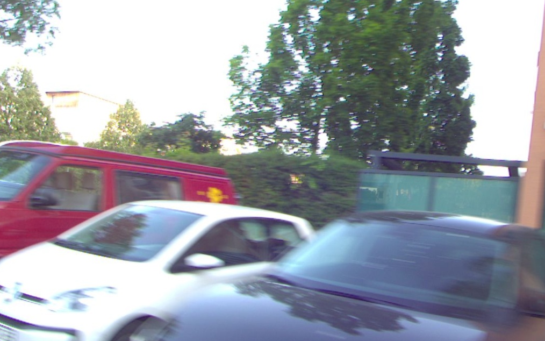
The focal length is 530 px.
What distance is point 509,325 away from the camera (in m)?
2.55

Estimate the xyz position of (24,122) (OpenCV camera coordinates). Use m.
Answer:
(-20.29, -3.64, 46.10)

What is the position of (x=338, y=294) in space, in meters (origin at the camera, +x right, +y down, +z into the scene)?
(0.37, 0.67, 2.89)

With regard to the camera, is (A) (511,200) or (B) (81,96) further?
(B) (81,96)

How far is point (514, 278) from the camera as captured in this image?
288 cm

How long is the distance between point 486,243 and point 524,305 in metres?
0.61

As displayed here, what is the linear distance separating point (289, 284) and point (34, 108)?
48.8 m

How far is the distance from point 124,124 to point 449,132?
38803 millimetres

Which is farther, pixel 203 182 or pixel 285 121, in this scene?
pixel 285 121

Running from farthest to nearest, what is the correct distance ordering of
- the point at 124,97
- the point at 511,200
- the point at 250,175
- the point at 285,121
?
1. the point at 124,97
2. the point at 285,121
3. the point at 250,175
4. the point at 511,200

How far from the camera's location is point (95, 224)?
17.3 feet

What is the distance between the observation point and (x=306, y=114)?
1507 cm

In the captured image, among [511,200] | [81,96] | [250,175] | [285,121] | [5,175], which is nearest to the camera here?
[5,175]

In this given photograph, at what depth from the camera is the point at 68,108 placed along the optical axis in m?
75.1

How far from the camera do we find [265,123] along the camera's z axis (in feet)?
51.0

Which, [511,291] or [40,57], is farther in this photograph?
[40,57]

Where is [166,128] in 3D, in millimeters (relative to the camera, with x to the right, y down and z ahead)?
(-4434, -1656, 23131)

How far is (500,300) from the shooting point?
9.83ft

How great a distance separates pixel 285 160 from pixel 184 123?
11.9 meters

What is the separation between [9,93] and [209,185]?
141 ft

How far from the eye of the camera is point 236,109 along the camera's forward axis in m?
16.0

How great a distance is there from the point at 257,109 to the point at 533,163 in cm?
1009

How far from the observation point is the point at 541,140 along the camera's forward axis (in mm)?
8648
